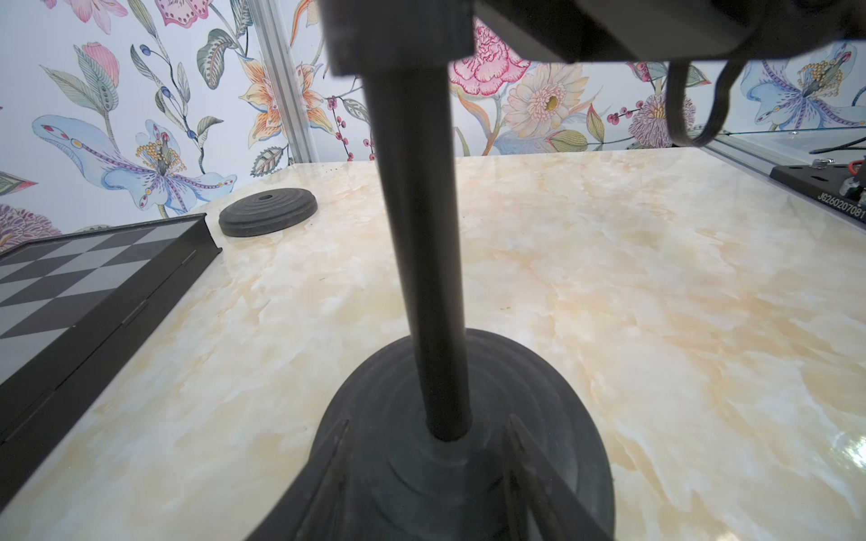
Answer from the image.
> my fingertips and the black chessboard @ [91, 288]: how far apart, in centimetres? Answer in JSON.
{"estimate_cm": 23.8}
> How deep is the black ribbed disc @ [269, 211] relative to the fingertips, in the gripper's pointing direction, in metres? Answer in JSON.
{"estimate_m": 0.270}
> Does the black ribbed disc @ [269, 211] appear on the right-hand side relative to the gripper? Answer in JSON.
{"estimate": false}
